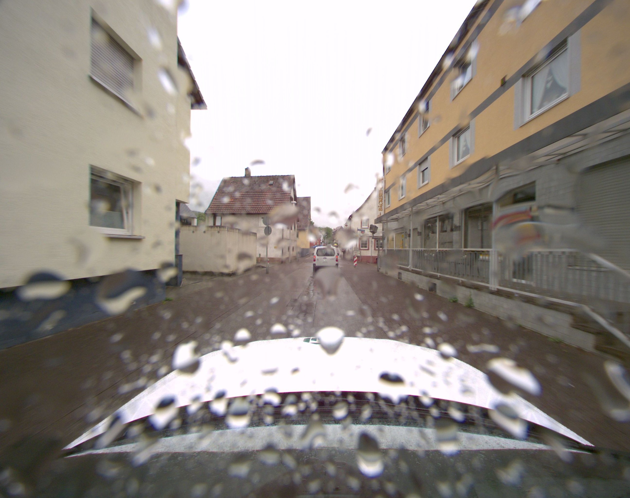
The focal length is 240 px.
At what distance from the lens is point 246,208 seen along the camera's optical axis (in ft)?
80.8

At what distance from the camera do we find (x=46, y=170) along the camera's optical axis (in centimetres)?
361

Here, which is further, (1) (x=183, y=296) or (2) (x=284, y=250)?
(2) (x=284, y=250)

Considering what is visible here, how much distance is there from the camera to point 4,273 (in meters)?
3.14

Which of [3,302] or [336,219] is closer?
[3,302]

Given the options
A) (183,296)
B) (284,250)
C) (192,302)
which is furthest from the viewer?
(284,250)

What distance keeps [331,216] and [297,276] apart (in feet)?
29.1

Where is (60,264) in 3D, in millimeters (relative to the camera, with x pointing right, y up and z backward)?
(-4172, -276, -3798)

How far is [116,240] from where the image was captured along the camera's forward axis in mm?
4795

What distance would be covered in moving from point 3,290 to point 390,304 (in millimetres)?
7117

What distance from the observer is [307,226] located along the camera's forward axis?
132 ft

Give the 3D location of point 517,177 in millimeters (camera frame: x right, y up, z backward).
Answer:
(5308, 1852, -6321)

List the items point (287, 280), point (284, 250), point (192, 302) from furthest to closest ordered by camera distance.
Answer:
point (284, 250), point (287, 280), point (192, 302)

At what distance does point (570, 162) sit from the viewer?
496 cm

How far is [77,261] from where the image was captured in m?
4.05

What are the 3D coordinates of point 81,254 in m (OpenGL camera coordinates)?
(-4.16, -0.11, -4.13)

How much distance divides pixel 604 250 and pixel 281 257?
21.7 m

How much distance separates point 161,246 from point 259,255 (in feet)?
60.7

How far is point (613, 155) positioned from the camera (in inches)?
167

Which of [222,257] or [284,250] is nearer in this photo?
[222,257]

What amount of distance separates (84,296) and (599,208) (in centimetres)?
979

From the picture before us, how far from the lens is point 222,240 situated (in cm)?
1242

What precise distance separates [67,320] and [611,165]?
1006 centimetres
